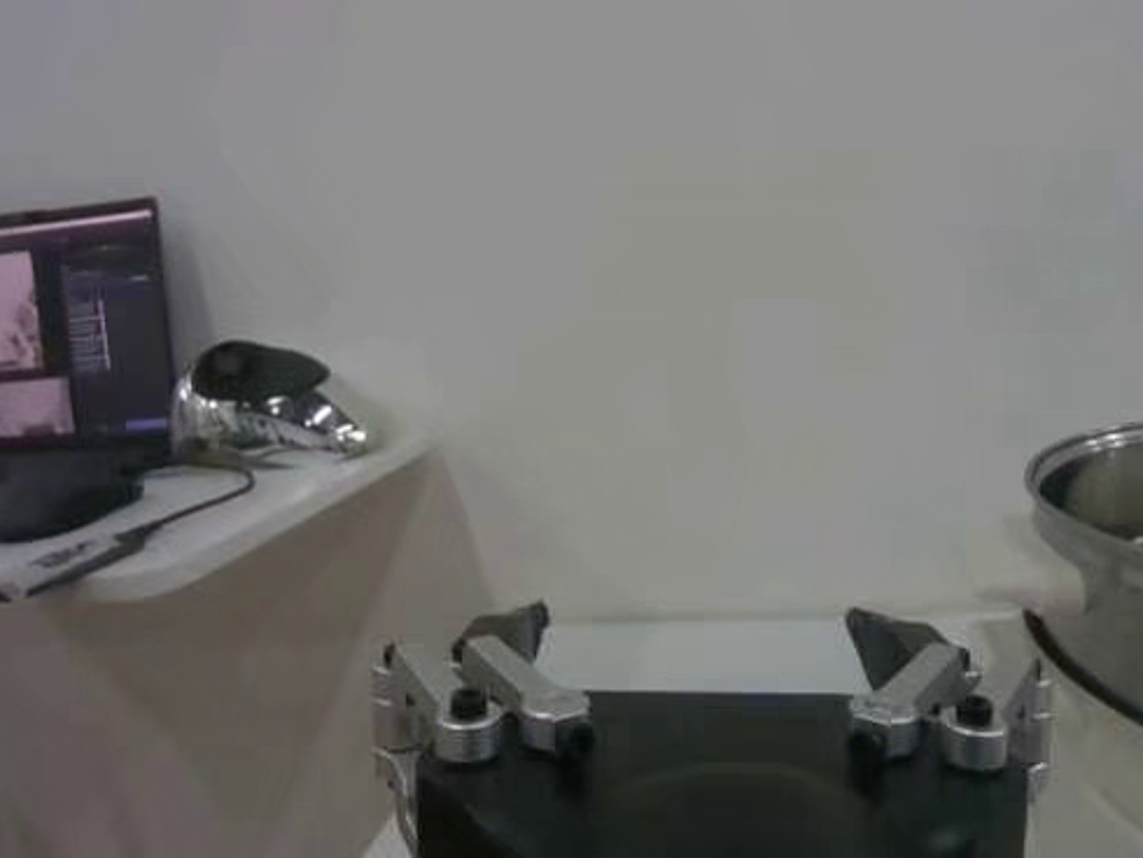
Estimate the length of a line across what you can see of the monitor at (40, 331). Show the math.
Actual size ≈ 23.5 cm
Opposite edges: (29, 213), (52, 445)
Apparent size = √((52 − 29)² + (445 − 213)²) = 233 px
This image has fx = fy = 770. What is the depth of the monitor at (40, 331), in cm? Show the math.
Depth = focal length × actual size ÷ apparent size = 770 × 23.5 ÷ 233 = 77.7 cm
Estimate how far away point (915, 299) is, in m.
0.671
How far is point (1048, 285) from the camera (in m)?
0.653
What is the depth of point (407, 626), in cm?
80.9
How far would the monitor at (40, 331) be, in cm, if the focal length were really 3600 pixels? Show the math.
Depth = focal length × actual size ÷ apparent size = 3600 × 23.5 ÷ 233 = 363.1 cm
